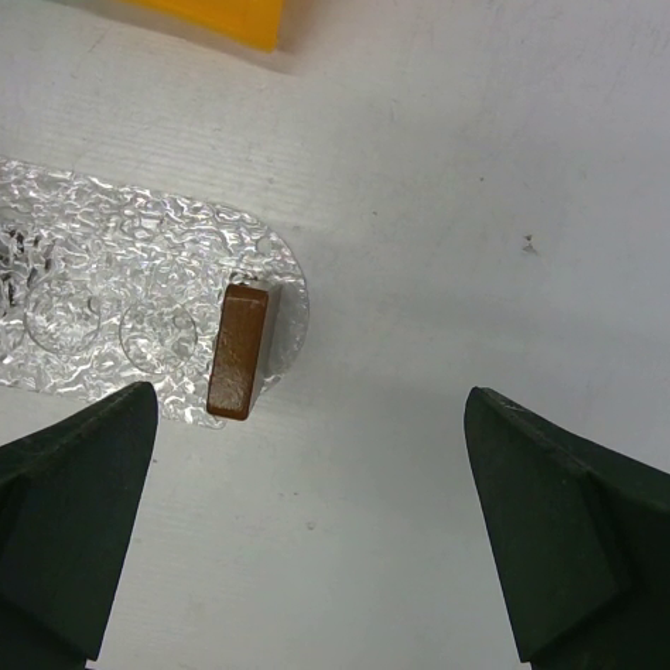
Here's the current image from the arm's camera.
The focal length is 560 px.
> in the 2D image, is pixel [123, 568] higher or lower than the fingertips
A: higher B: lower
B
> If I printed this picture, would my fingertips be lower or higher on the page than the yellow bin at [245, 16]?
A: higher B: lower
B
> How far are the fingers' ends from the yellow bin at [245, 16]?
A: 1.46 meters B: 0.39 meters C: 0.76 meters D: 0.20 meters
D
